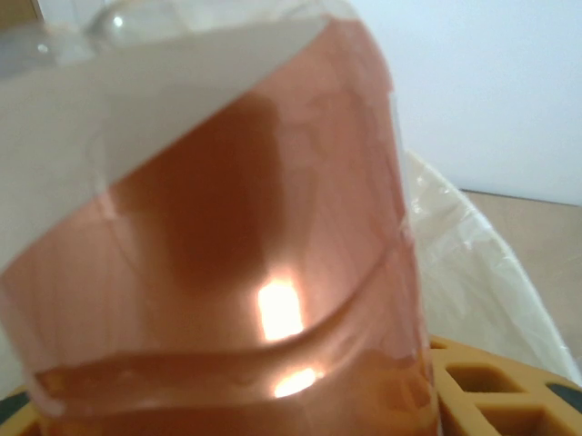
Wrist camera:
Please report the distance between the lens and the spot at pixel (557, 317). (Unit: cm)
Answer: ~53.8 cm
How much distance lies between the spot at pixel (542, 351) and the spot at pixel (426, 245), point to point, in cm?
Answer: ~6.9 cm
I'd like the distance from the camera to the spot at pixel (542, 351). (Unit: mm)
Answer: ~144 mm
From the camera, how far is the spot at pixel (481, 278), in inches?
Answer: ~6.6 in
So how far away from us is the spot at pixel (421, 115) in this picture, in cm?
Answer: ~48.8 cm
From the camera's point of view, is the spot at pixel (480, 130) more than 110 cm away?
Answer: no
